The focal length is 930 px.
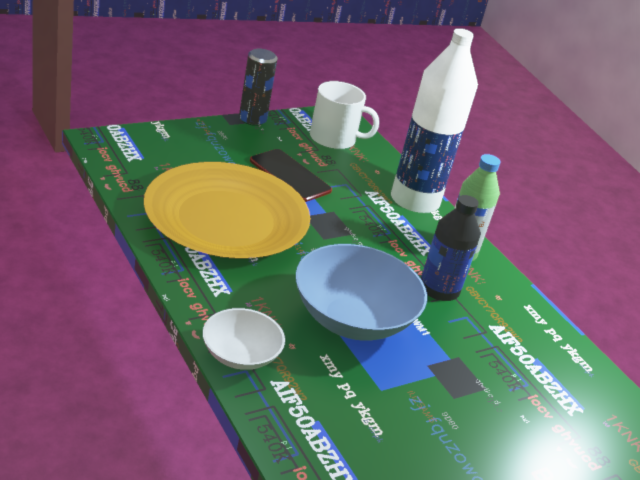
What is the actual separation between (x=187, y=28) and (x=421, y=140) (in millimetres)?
2915

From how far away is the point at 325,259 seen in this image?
1.35 metres

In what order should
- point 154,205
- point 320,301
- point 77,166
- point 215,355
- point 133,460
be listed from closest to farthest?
point 215,355 < point 320,301 < point 154,205 < point 77,166 < point 133,460

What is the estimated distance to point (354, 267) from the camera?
137.3cm

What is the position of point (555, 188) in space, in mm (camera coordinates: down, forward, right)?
(-202, 3640, 922)

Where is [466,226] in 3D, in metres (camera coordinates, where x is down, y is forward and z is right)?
(-0.019, 1.334, 0.210)

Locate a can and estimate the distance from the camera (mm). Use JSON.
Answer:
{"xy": [257, 86], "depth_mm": 1674}

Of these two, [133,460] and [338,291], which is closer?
[338,291]

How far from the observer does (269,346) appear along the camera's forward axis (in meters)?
1.23

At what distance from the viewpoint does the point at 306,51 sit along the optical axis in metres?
4.25

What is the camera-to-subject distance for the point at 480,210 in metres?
1.43

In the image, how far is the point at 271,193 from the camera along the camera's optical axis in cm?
152.7

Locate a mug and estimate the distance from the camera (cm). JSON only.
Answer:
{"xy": [340, 117], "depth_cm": 167.5}

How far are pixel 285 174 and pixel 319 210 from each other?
0.336ft

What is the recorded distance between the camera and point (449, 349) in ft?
4.30

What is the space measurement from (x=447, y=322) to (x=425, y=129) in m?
0.33

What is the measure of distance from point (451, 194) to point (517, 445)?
7.634 ft

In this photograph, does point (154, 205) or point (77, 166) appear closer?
point (154, 205)

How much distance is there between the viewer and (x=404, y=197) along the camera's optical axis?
1581 millimetres
